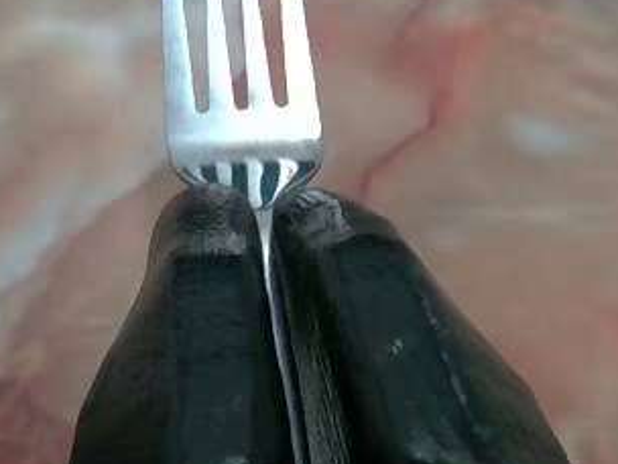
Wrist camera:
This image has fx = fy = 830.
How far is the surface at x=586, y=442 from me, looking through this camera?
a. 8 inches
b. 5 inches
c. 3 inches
b
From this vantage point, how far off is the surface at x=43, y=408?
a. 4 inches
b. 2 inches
a
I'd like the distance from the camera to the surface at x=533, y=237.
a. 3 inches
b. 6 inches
b
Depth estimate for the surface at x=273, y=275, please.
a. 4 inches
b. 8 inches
a
